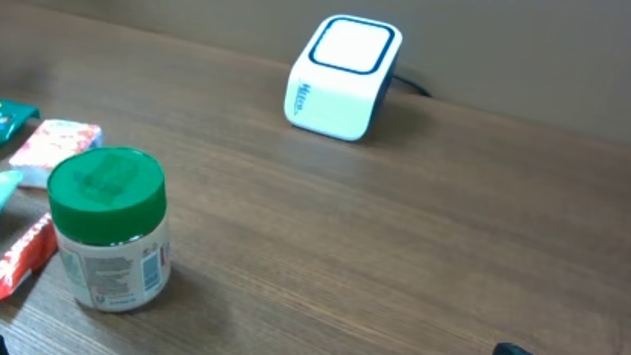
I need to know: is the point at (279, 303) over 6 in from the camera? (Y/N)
Y
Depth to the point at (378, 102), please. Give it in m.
0.515
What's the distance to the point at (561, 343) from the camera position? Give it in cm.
33.1
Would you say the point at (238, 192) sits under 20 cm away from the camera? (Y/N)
N
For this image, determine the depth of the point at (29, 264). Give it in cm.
30.0
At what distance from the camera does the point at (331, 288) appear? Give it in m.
0.339
